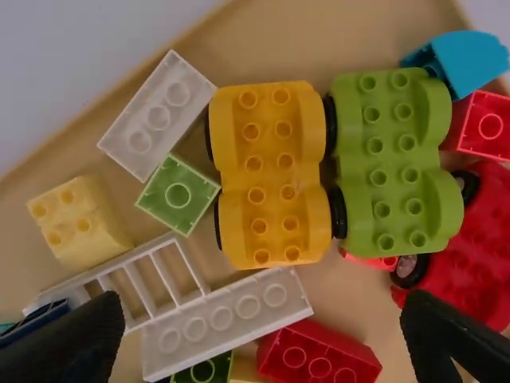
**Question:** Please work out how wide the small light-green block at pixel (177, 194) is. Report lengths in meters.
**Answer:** 0.033

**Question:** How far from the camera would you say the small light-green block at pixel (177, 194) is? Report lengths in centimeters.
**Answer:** 16.4

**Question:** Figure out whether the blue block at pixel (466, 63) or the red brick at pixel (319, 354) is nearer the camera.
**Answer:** blue block

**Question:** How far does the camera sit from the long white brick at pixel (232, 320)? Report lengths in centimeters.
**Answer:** 17.3

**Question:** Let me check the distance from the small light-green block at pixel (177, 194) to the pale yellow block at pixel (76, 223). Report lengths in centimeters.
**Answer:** 5.6

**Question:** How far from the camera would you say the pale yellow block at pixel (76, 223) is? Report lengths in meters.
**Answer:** 0.164

